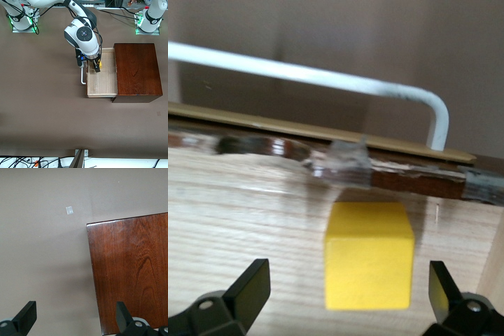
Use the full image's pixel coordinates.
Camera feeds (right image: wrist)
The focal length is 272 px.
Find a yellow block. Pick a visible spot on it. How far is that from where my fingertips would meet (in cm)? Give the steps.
Where the fingertips would meet: pixel (352, 267), depth: about 16.4 cm
Yellow block: pixel (368, 256), depth: about 14.8 cm
Forward = object depth - fingertip depth = 14.8 - 16.4 = -1.6 cm
Right of the fingertips: about 1.0 cm
Down from the fingertips: about -1.2 cm
Straight-line distance = sqrt(forward^2 + right^2 + down^2) = sqrt((-1.6)^2 + 1.0^2 + (-1.2)^2) = 2.2 cm
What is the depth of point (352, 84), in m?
0.136
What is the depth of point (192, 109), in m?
0.135
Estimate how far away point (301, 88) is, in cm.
26.7
